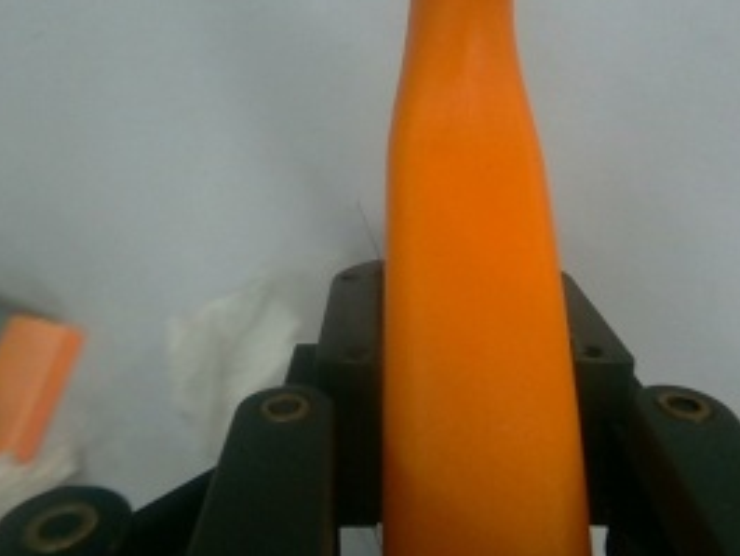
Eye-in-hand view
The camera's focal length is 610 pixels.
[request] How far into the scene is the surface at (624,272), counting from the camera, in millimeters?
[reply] about 146 millimeters
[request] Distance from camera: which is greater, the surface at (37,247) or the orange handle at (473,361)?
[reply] the surface at (37,247)
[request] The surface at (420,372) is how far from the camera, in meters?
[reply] about 0.07 meters
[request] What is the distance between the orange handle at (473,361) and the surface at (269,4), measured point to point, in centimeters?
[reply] about 16 centimeters
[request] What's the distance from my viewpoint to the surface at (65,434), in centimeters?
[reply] about 14 centimeters
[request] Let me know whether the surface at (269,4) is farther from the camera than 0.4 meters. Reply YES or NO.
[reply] NO
